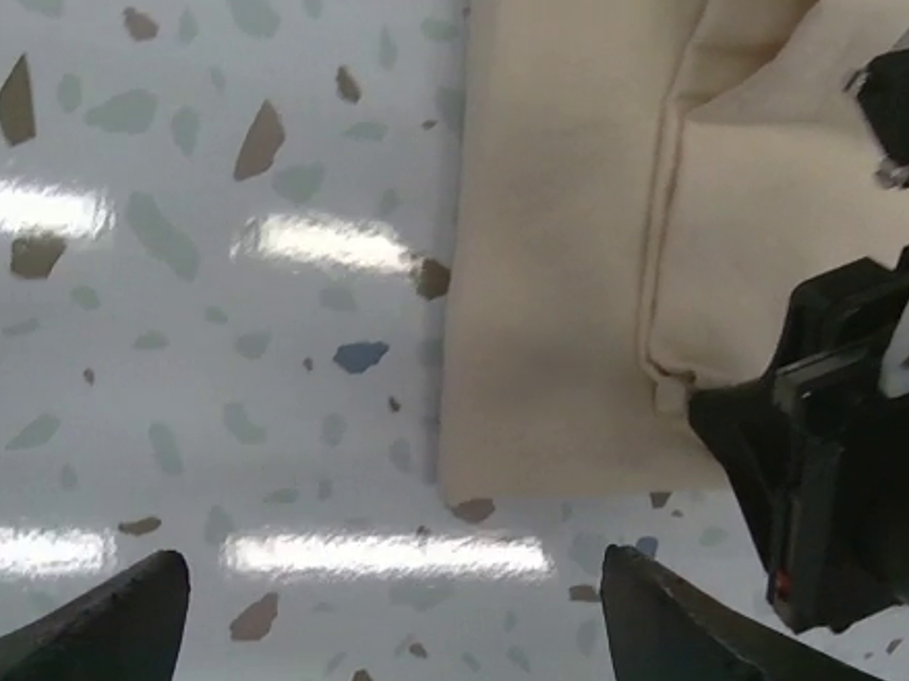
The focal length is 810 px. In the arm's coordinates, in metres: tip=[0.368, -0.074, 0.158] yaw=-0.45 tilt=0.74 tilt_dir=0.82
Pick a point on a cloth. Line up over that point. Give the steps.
Cloth: at (671, 156)
Going straight down, the gripper lands at: (303, 437)
Gap right in the picture ≈ 0.125 m
Gap up in the picture ≈ 0.100 m
Picture right, in the arm's axes = (cos(yaw), sin(yaw)) = (cos(-0.45), sin(-0.45)) = (0.900, -0.435)
Picture up, in the arm's axes = (-sin(yaw), cos(yaw)) = (0.435, 0.900)
Move = gap right × picture right + gap up × picture up = 0.125 × (0.900, -0.435) + 0.100 × (0.435, 0.900) = (0.156, 0.036) m
New position = tip + move = (0.368, -0.074) + (0.156, 0.036) = (0.524, -0.038) m
Length of the move = √(0.156² + 0.036²) = 0.160 m
Lined up before the move (within 0.02 m)? 0.160 ≥ 0.02, so no
